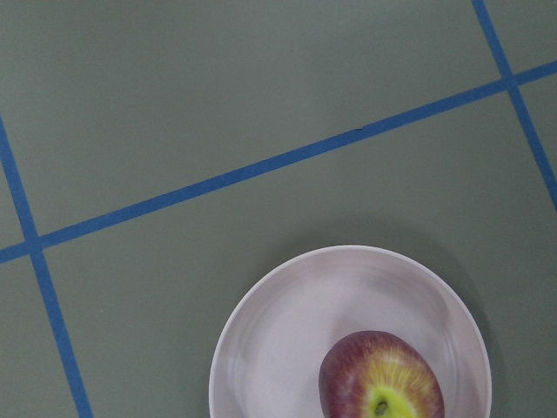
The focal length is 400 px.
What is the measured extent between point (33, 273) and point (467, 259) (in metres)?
0.34

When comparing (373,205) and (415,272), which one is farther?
(373,205)

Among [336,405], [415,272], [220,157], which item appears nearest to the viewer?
[336,405]

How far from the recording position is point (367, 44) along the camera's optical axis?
1.090ft

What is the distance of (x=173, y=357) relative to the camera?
1.005 ft

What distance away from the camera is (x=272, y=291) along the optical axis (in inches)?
11.66

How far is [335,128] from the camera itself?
0.33 m

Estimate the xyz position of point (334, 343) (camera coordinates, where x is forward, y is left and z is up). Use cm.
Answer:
(30.5, -4.2, -10.0)

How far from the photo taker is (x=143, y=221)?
31.3cm

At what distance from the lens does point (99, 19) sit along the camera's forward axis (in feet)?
1.06

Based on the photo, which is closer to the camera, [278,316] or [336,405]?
[336,405]

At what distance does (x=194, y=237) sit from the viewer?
0.31 metres

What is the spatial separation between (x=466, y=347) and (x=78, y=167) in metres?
0.32

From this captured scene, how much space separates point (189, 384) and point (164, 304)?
0.207ft

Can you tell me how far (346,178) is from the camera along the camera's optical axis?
1.057 feet

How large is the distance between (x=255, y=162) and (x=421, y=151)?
0.441ft

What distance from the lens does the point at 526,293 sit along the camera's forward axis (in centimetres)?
32.0

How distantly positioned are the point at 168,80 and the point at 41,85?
0.326 feet

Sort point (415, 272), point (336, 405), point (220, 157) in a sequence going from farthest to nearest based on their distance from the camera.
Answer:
1. point (220, 157)
2. point (415, 272)
3. point (336, 405)

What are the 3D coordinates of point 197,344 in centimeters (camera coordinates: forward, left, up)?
(30.8, 6.2, -10.2)

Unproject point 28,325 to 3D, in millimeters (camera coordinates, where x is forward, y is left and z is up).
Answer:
(303, 188, -86)

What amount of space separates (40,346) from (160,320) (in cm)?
9.1
